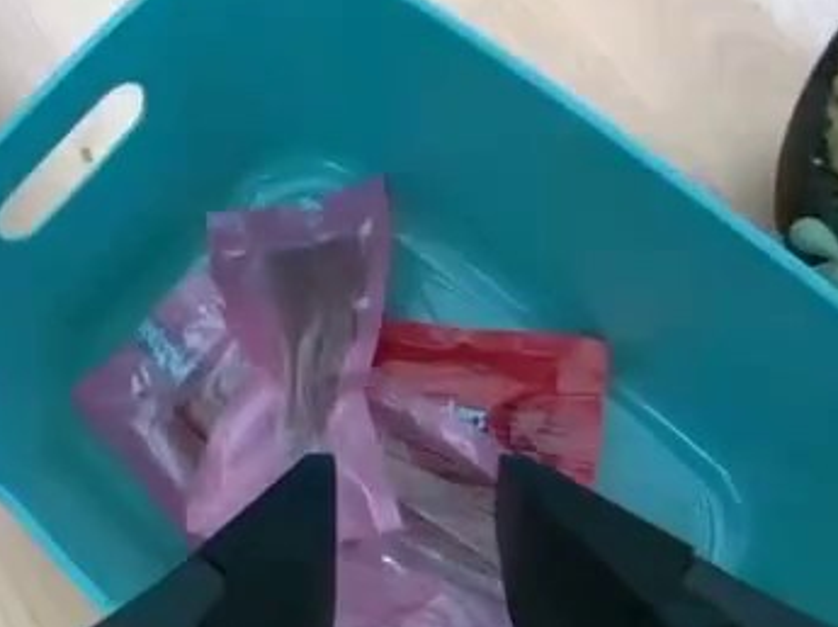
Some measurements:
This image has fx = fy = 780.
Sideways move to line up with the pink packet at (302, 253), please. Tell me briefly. For the pink packet at (302, 253): 24 mm left.
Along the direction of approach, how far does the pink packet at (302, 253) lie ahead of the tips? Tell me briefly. 123 mm or so.
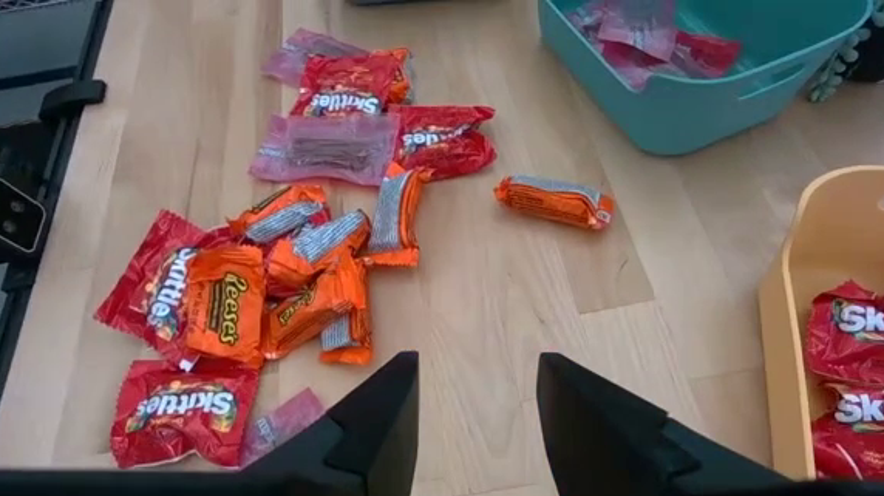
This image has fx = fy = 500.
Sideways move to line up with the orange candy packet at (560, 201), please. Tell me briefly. For the orange candy packet at (560, 201): 70 mm right.
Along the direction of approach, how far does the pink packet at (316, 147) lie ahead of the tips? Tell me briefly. 300 mm or so.
